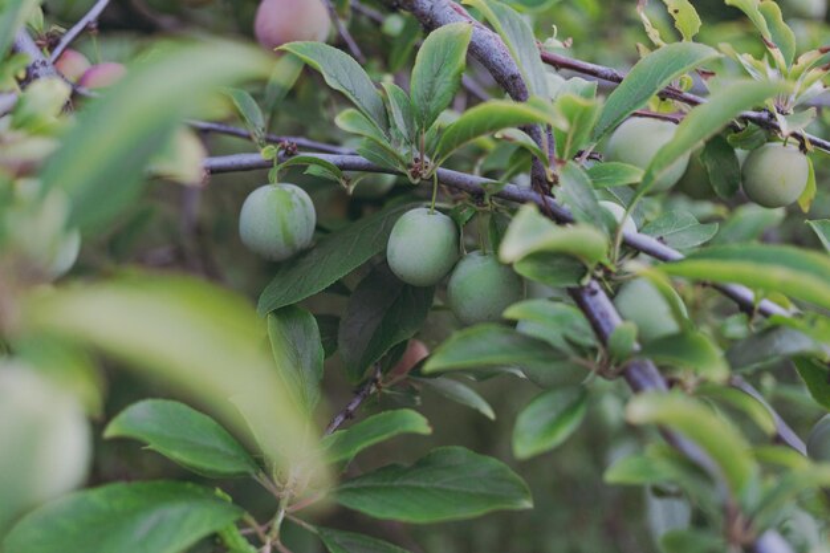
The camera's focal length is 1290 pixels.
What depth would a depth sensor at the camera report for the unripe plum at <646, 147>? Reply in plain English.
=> Roughly 19.3 inches from the viewpoint.
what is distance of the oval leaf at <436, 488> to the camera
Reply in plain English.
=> Estimated at 15.6 inches.
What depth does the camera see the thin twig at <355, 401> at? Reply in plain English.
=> The depth is 18.8 inches.
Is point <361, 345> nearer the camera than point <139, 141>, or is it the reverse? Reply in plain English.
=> Point <139, 141>.
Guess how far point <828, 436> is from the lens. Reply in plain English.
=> 16.3 inches, roughly.
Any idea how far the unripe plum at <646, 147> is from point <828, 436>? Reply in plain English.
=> I'd say 5.3 inches.
